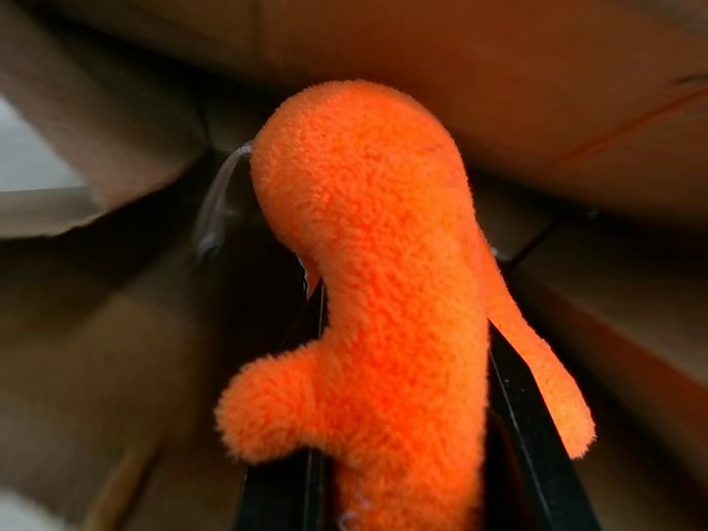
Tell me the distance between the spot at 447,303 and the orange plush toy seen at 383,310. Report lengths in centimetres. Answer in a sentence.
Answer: Measured point to point, the spot at 447,303 and the orange plush toy seen at 383,310 are 1 cm apart.
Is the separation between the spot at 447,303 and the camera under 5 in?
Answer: yes
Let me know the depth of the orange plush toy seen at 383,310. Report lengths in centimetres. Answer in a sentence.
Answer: The orange plush toy seen at 383,310 is at a depth of 6 cm.
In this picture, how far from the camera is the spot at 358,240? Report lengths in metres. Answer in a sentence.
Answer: The spot at 358,240 is at a depth of 0.07 m.
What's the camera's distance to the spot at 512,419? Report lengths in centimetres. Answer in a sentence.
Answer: From the lens, the spot at 512,419 is about 6 cm away.
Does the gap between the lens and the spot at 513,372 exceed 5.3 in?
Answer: no
